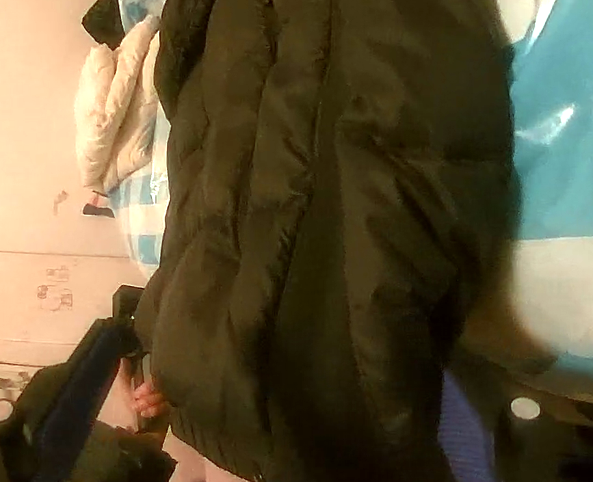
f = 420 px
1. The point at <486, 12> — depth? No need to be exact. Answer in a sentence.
Looking through the camera, the point at <486, 12> is about 4 in away.
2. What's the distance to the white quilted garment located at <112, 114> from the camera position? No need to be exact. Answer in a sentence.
The camera is separated from the white quilted garment located at <112, 114> by 27 in.
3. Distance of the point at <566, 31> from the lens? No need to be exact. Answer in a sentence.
The camera sees the point at <566, 31> at a depth of 3 in.
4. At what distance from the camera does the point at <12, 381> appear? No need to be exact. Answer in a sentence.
The point at <12, 381> lies at roughly 34 in from the camera.
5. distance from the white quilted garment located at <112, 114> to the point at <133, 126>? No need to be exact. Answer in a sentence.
Between the white quilted garment located at <112, 114> and the point at <133, 126>, the distance is 2 in.
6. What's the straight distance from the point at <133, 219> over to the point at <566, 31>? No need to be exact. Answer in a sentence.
Measured point to point, the point at <133, 219> and the point at <566, 31> are 32 in apart.
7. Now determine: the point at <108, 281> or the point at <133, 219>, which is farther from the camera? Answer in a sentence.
In this photo, of the point at <108, 281> and the point at <133, 219>, the more distant one is the point at <108, 281>.
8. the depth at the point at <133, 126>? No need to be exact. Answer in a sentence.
The range from the camera to the point at <133, 126> is 29 in.
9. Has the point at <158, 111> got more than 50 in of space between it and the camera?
No.
